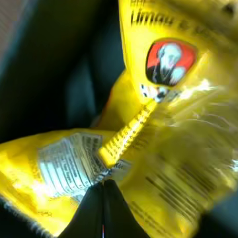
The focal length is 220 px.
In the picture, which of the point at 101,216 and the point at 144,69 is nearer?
the point at 101,216

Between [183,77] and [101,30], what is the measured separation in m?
0.06

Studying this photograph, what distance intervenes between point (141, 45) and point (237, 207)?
12.7 centimetres

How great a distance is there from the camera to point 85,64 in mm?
136

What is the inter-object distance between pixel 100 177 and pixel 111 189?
0.02m

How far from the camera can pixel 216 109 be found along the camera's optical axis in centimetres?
11.0

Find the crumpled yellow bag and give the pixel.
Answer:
(188, 133)

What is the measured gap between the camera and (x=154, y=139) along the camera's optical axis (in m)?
0.12

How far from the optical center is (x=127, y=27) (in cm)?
10.0

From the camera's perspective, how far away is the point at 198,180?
0.12m

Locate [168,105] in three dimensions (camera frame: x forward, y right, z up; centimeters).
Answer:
(10.8, 2.4, 0.6)

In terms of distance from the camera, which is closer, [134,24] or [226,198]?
[134,24]

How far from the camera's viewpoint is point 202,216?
15.6cm

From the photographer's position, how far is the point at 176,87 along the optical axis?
4.05 inches

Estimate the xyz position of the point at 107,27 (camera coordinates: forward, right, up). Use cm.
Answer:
(12.6, -0.7, 5.4)

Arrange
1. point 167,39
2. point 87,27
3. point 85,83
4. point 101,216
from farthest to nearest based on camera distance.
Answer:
point 85,83 → point 87,27 → point 167,39 → point 101,216

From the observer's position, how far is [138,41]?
0.10 m
